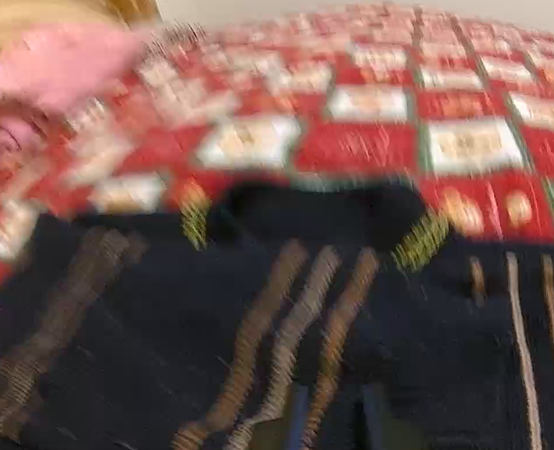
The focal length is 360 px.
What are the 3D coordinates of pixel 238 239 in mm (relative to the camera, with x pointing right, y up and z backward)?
(-23, -8, -212)

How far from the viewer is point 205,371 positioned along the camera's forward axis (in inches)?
5.36

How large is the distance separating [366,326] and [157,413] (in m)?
0.094

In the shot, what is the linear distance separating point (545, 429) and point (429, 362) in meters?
0.056

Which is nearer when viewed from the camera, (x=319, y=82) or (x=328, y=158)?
(x=328, y=158)

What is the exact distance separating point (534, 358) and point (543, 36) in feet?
3.421

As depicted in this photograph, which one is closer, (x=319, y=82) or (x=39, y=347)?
(x=39, y=347)

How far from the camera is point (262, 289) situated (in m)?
0.160

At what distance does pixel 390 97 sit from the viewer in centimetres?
35.5

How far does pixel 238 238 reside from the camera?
0.212 m

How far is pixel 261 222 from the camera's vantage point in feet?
0.722

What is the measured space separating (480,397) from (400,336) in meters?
0.040

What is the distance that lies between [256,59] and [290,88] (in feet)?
0.660

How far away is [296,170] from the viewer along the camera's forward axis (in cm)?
27.0

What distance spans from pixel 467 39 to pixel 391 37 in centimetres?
15.9

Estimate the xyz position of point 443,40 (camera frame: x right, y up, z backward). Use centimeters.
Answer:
(29.0, 36.8, -55.7)

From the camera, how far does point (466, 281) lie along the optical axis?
0.459ft

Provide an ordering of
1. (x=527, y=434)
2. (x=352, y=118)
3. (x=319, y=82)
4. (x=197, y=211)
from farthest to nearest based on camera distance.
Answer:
(x=319, y=82) > (x=352, y=118) > (x=197, y=211) > (x=527, y=434)

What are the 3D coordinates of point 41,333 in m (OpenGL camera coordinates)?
(-0.144, -0.054, -0.172)

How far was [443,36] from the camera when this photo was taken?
597 millimetres

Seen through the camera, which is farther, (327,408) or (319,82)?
(319,82)

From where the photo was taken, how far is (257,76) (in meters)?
0.483

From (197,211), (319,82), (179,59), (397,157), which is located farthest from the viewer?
(179,59)
